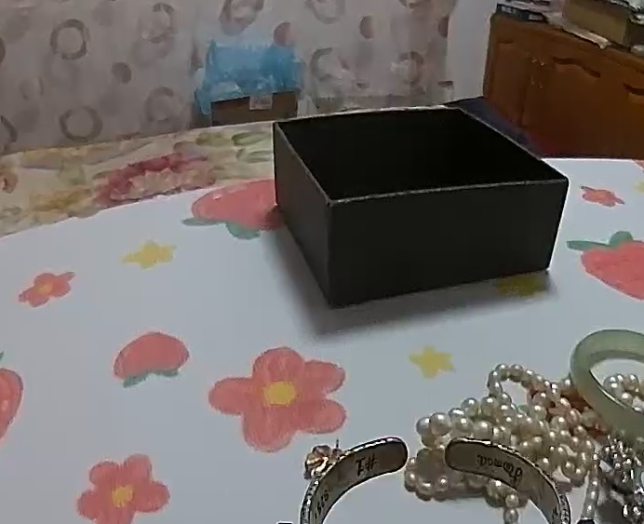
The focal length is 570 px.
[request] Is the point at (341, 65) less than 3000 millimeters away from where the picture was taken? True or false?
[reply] true
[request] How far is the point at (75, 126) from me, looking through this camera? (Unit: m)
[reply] 1.966
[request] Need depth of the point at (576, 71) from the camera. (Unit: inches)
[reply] 69.8
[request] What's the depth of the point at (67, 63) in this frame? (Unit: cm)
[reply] 184.9
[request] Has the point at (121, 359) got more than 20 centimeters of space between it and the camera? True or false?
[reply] true
